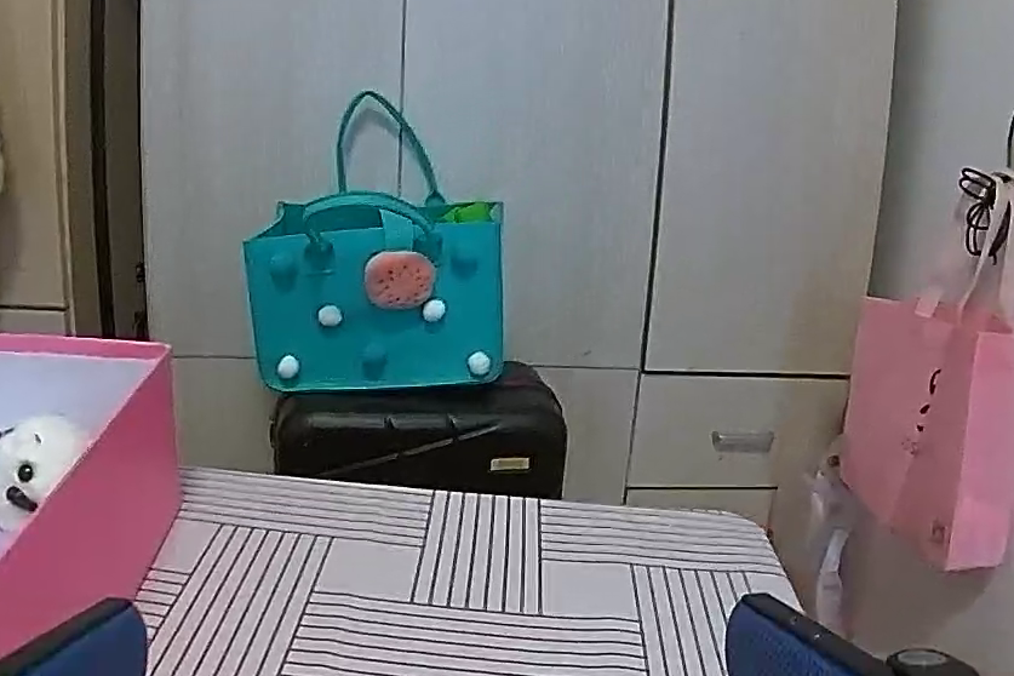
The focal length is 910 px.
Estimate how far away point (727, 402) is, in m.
1.309
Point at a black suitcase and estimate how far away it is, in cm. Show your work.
Location: (423, 433)
Opposite edges: (274, 409), (568, 433)
Apparent span = √((568 − 274)² + (433 − 409)²) = 295 px
Real span ≈ 35.5 cm
Distance = focal length × real span / apparent span = 910 × 35.5 / 295 = 109.5 cm
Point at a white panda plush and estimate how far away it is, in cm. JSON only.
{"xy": [29, 457], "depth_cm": 42.2}
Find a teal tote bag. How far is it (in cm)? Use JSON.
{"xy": [381, 293], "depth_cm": 102.2}
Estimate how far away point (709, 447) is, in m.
1.339
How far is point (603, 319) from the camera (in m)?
1.257
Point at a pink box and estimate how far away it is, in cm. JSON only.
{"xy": [84, 487], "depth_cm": 38.6}
